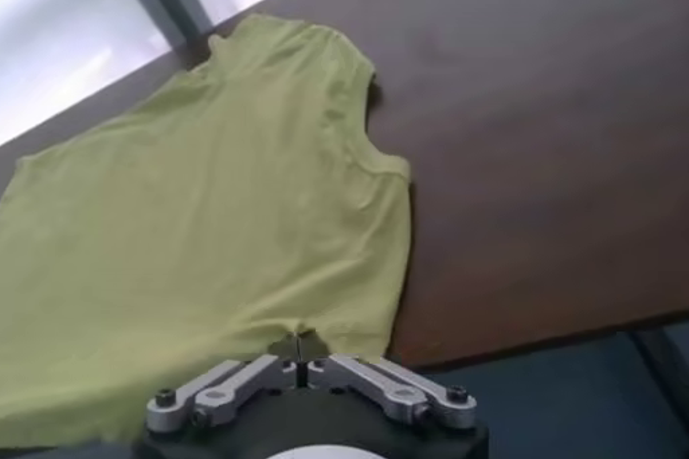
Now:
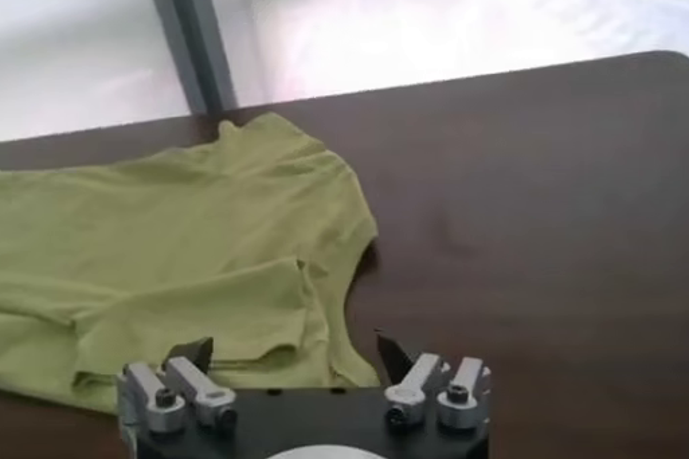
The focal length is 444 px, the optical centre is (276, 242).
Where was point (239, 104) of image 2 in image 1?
[213, 22]
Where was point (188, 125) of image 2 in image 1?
[177, 56]
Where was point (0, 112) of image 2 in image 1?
[6, 111]
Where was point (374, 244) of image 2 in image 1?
[374, 78]
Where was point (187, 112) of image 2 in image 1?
[169, 48]
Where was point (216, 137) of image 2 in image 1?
[209, 53]
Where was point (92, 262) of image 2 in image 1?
[147, 184]
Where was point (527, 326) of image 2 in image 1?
[516, 89]
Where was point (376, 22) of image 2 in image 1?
out of view
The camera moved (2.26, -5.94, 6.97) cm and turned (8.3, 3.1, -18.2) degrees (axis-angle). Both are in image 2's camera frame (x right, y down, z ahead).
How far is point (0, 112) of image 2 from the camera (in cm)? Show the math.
Match in image 1: (6, 111)
Lens distortion: small
Without the rotation = (6, 111) rotated by (-8.3, -3.1, 18.2) degrees = (30, 95)
Parallax in x = 30 - 0 = 30 px
Pixels from centre = 30 - 276 = -246 px
Depth = (focal length * move right - pixels from centre * move ahead) / parallax = (444 * 2.26 - (-246) * 6.97) / 30 = (1003.44 - (-1714.62)) / 30 = 2718.06 / 30 = 90.6 cm
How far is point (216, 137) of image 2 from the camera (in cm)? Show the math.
Match in image 1: (209, 53)
Lens distortion: small
Without the rotation = (209, 53) rotated by (-8.3, -3.1, 18.2) degrees = (239, 109)
Parallax in y = 109 - 137 = -28 px
Pixels from centre = 109 - 242 = -133 px
Depth = (focal length * move down - pixels from centre * move ahead) / parallax = (444 * (-5.94) - (-133) * 6.97) / (-28) = (-2637.36 - (-927.01)) / (-28) = -1710.35 / (-28) = 61.1 cm
